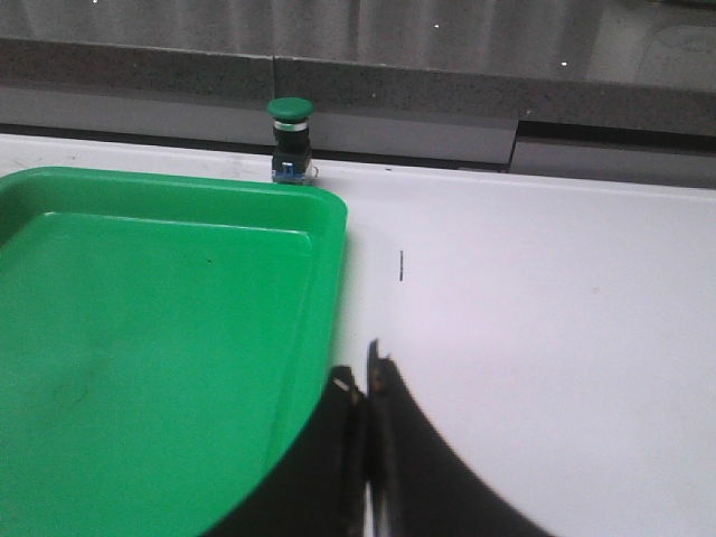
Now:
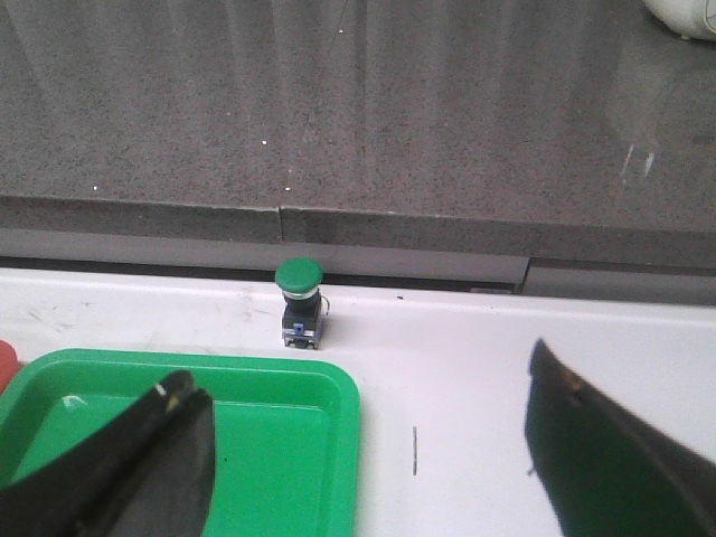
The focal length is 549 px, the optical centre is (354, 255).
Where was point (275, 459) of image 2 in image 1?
[259, 265]
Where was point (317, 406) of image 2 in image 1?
[302, 232]
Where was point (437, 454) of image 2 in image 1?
[423, 270]
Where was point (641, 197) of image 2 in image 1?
[624, 70]
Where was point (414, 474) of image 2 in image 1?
[400, 280]
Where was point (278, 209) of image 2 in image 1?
[271, 58]
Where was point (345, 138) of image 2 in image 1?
[339, 26]
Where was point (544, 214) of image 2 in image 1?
[531, 73]
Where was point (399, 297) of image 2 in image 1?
[388, 169]
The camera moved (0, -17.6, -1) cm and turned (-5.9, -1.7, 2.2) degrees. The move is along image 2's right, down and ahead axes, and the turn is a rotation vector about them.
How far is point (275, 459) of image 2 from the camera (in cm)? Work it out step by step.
Match in image 1: (259, 265)
Lens distortion: small
Without the rotation = (259, 265) rotated by (5.9, 1.7, -2.2) degrees = (275, 212)
Shift in y = 212 - 459 = -247 px
Pixels from centre = 212 - 255 = -43 px
Depth = (focal length × move down - pixels from centre × move ahead) / shift = (549 × (-17.6) - (-43) × (-1)) / (-247) = (-9662.4 - 43) / (-247) = -9705.4 / (-247) = 39.3 cm
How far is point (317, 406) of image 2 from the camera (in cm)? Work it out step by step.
Match in image 1: (302, 232)
Lens distortion: small
Without the rotation = (302, 232) rotated by (5.9, 1.7, -2.2) degrees = (316, 177)
Shift in y = 177 - 406 = -229 px
Pixels from centre = 177 - 255 = -78 px
Depth = (focal length × move down - pixels from centre × move ahead) / shift = (549 × (-17.6) - (-78) × (-1)) / (-229) = (-9662.4 - 78) / (-229) = -9740.4 / (-229) = 42.5 cm
